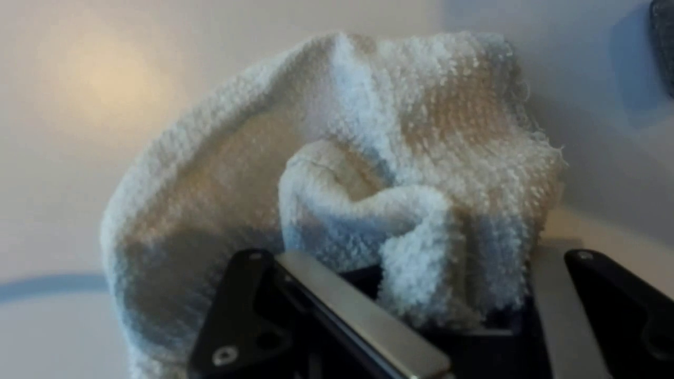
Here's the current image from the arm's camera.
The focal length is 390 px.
Query: Find the distance between the point at (x=89, y=145) and the point at (x=406, y=252). In millimeters, please.
Result: 107mm
Query: Roughly how far is the point at (x=390, y=76) from the point at (x=181, y=249) in the actual scene? In millimeters, please.
Result: It's about 88mm.
Query: What's the depth of the point at (x=181, y=249) in this frame? In millimeters, please.
Result: Close to 123mm.
Query: Find the distance between the point at (x=89, y=145) and the camera. In millimeters, please.
Result: The depth is 126mm.
Query: Guess how far the point at (x=406, y=252) is from the lens. In millimeters, please.
Result: It's about 109mm away.
Query: What's the z-distance of the point at (x=30, y=69) from the camera? In millimeters, please.
Result: 121mm, roughly.
